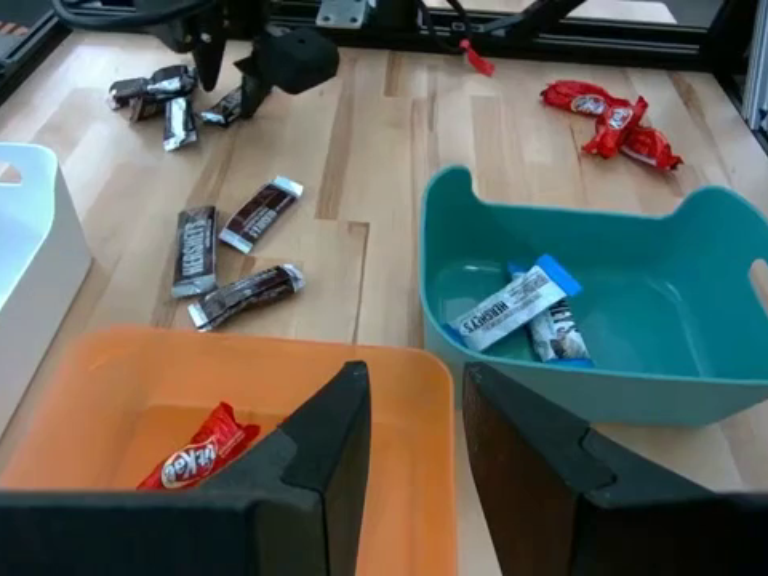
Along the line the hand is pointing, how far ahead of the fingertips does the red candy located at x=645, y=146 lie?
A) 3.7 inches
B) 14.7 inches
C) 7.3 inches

B

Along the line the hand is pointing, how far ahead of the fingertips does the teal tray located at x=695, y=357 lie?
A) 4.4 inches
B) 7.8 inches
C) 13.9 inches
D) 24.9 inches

B

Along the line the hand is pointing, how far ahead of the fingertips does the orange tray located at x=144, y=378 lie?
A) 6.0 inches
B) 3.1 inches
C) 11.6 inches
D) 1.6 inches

A

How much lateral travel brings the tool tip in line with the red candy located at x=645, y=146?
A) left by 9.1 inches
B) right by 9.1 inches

B

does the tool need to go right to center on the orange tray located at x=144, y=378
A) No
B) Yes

A

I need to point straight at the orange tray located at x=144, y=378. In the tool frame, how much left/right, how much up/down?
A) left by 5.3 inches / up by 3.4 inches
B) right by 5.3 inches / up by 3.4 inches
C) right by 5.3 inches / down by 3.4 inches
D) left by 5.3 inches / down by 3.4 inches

D

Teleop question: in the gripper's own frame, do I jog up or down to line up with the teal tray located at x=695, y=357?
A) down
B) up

A

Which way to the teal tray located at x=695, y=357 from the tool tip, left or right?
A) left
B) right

B

